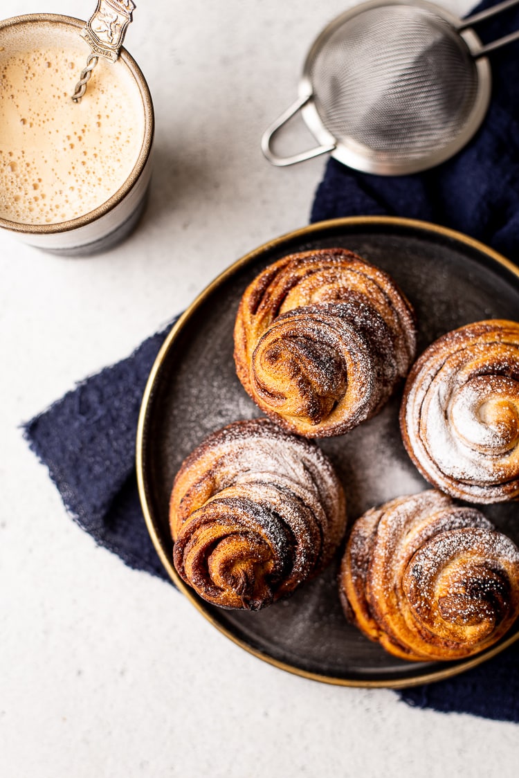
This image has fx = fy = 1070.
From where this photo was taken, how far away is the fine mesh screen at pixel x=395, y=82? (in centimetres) About 49.8 centimetres.
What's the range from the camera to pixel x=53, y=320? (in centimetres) About 49.2 centimetres.
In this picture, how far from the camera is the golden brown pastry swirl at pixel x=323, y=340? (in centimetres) It's roughly 42.2 centimetres from the lens.
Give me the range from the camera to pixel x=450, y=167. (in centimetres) 49.4 centimetres from the camera.
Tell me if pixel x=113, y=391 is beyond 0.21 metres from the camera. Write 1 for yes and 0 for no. 1
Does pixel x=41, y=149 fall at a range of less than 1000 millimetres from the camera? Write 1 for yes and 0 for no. 1
